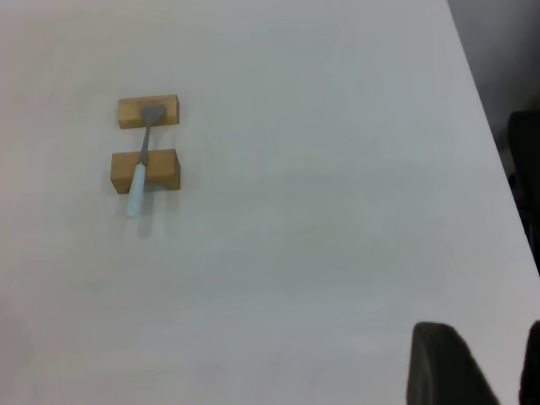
**Between the spot at pixel (445, 230) and the blue spoon at (138, 177), what's the distance?
[A] 7 in [B] 11 in**
B

**What's the spatial distance between the spot at pixel (162, 367) and the spot at pixel (46, 170)?
[A] 9 in [B] 18 in [C] 65 in [D] 34 in**
A

**Please compare the spot at pixel (162, 367) and the spot at pixel (46, 170) and say which is nearer to the camera.
[A] the spot at pixel (162, 367) [B] the spot at pixel (46, 170)**
A

**which is deeper the blue spoon at (138, 177) or the spot at pixel (398, 4)
[A] the spot at pixel (398, 4) [B] the blue spoon at (138, 177)**
A

**Kindly provide the distance between the spot at pixel (509, 344) and the spot at pixel (409, 351).
[A] 2 in [B] 3 in**
B

**For this image, determine the depth of the spot at pixel (500, 76).
[A] 41 in [B] 75 in**
A

**How far off is the spot at pixel (409, 351) from whoever took this picture?
[A] 19 in [B] 92 in [C] 202 in [D] 42 in**
A

**So how far away from us is the spot at pixel (509, 344) in this picture?
[A] 13 in [B] 19 in [C] 9 in [D] 6 in**
B

